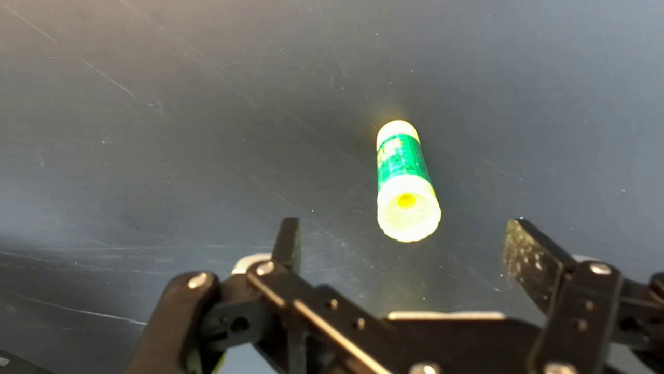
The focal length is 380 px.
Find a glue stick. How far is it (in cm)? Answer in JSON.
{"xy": [402, 158], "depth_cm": 21.5}
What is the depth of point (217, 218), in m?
0.339
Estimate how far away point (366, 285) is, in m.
0.359
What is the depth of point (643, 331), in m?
0.112
